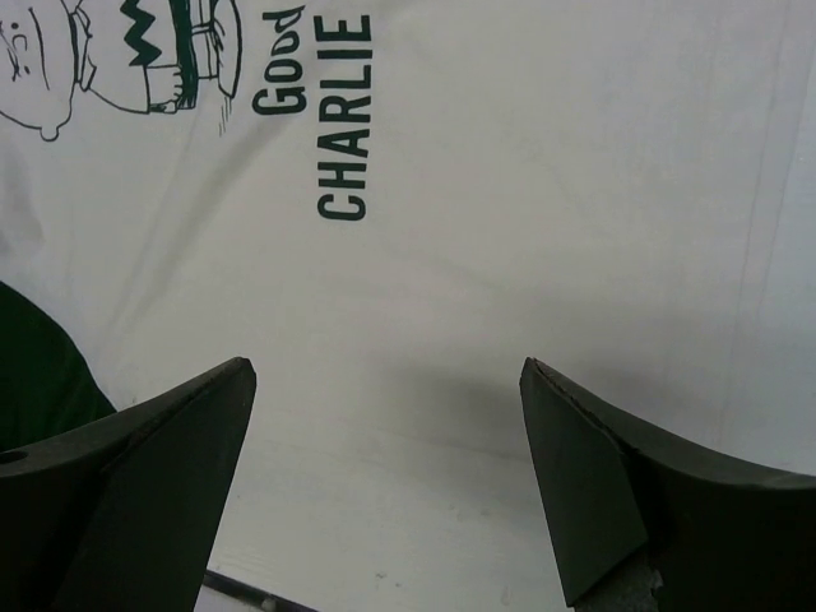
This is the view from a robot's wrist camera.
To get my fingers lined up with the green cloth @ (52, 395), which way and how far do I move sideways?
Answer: Left 264 mm.
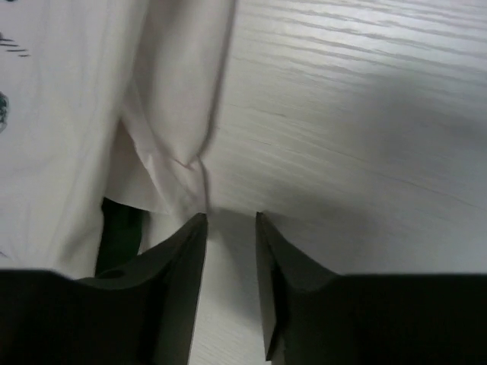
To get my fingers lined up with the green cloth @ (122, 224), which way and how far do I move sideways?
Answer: Left 60 mm.
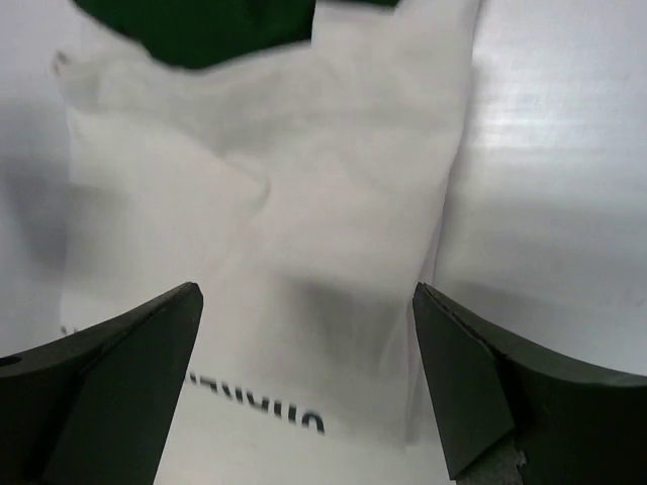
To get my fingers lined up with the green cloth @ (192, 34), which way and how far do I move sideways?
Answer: Left 70 mm.
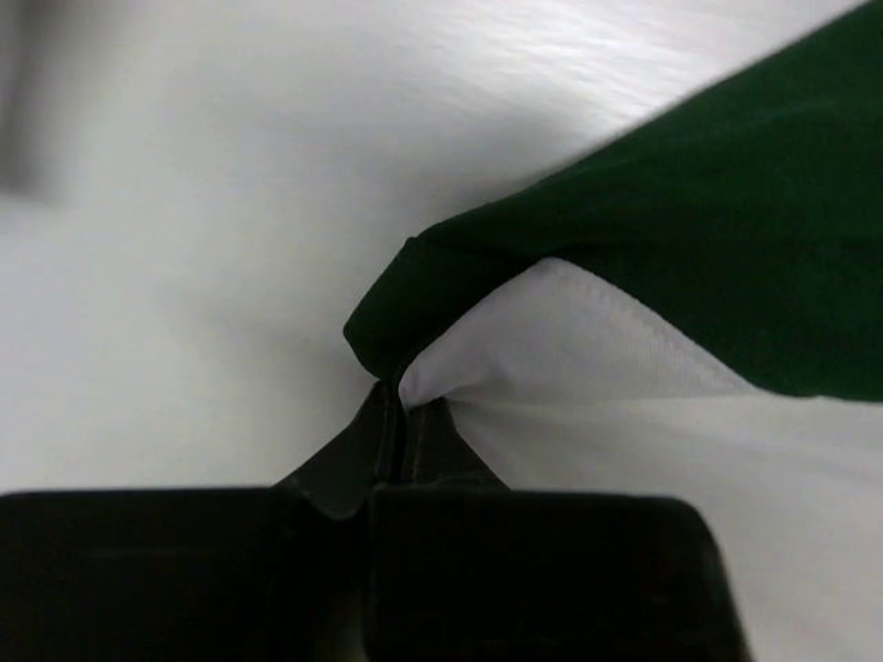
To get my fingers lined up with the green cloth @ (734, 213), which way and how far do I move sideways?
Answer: Right 71 mm.
